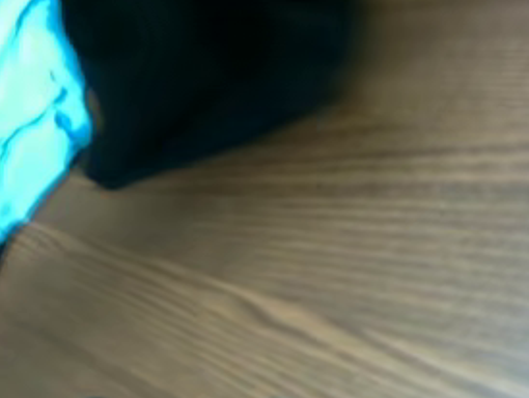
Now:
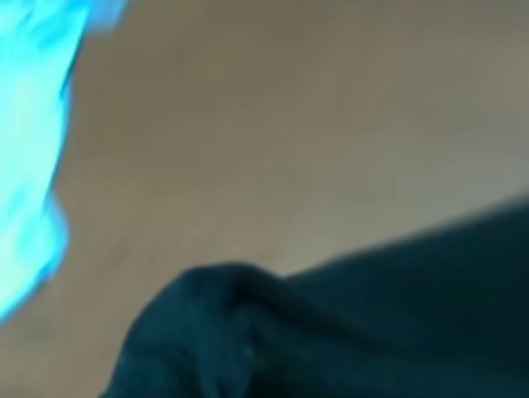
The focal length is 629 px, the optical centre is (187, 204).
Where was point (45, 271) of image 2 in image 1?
[81, 148]
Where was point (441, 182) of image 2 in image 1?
out of view
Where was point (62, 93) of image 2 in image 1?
out of view
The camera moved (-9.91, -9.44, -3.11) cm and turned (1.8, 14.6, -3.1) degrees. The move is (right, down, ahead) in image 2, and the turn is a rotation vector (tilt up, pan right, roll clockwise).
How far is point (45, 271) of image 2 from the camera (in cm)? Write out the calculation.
Same point in image 1: (81, 148)
Lens distortion: small
Corrected for the turn = (81, 148) rotated by (-1.8, -14.6, 3.1) degrees = (-92, 154)
Shift in x = -92 - 45 = -137 px
Pixels from centre = -92 - 187 = -279 px
Depth = (focal length · move right - pixels from centre · move ahead) / shift = (629 · (-9.91) - (-279) · (-3.11)) / (-137) = (-6233.39 - 867.69) / (-137) = -7101.08 / (-137) = 51.8 cm
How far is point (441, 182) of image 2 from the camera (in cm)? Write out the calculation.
Same point in image 1: out of view, so can't triangulate
Estimated depth ≈ 43.6 cm
